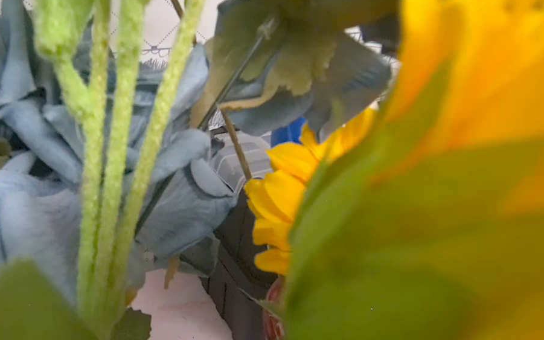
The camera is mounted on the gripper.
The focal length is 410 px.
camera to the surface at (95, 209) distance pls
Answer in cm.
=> 9 centimeters
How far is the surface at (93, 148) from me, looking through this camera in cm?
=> 8 centimeters
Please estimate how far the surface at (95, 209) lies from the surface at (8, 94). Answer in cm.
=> 4 centimeters
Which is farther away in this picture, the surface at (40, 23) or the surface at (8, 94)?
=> The surface at (8, 94)
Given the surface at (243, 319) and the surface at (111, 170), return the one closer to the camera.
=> The surface at (111, 170)
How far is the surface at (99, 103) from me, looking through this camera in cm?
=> 8 centimeters
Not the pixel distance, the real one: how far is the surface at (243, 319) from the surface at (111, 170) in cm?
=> 36 centimeters
